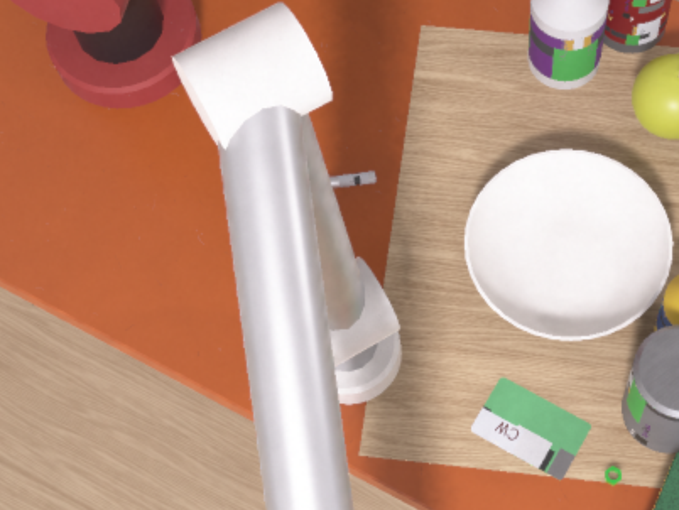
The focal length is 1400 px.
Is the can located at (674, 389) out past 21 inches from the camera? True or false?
True
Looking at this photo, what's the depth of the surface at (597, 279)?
47 inches
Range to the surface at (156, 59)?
50 inches
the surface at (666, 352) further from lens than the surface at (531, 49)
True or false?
False
